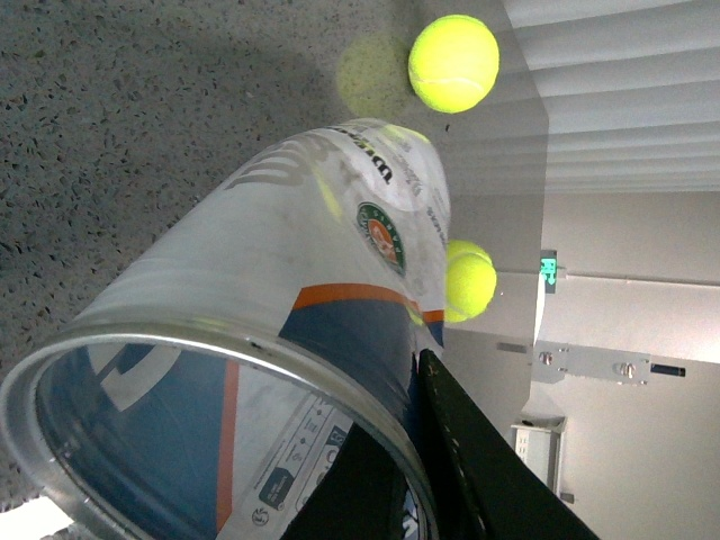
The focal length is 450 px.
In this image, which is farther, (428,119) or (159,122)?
(428,119)

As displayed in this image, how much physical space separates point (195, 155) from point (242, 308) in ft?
0.434

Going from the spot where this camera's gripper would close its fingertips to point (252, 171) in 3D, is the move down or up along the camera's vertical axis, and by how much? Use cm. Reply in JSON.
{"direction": "up", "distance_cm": 4.7}

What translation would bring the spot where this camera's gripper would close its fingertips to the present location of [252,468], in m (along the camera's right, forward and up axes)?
(-0.038, 0.021, -0.031)

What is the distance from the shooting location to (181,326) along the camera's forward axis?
0.063 metres

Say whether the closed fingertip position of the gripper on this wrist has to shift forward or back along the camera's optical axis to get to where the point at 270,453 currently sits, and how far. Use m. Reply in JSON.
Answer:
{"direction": "forward", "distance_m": 0.024}

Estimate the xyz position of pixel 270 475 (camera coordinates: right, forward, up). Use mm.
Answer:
(-25, 123, -55)

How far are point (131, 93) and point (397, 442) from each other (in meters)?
0.153

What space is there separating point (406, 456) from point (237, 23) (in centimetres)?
20.3

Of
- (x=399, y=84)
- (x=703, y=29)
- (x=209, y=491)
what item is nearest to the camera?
(x=209, y=491)

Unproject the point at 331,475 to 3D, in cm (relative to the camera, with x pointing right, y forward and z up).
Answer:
(-0.4, 6.3, -2.8)

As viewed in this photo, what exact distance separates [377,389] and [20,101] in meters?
0.134

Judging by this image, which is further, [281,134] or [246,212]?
[281,134]

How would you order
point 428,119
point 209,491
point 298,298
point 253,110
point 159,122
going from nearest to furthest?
point 298,298
point 209,491
point 159,122
point 253,110
point 428,119

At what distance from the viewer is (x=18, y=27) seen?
128 millimetres

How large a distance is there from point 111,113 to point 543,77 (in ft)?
2.647

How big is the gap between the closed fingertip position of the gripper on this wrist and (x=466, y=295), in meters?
0.265

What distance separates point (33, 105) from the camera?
132mm

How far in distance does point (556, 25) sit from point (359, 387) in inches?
30.07

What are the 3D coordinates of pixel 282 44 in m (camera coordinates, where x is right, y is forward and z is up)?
(-0.039, 0.228, 0.118)

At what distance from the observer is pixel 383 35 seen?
324 mm

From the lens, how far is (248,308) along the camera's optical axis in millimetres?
68

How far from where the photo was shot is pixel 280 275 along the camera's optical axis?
0.077 metres

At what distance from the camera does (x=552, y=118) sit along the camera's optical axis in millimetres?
910

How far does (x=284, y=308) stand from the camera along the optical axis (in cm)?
7.1

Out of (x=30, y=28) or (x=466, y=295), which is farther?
(x=466, y=295)

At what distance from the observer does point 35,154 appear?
0.133 m
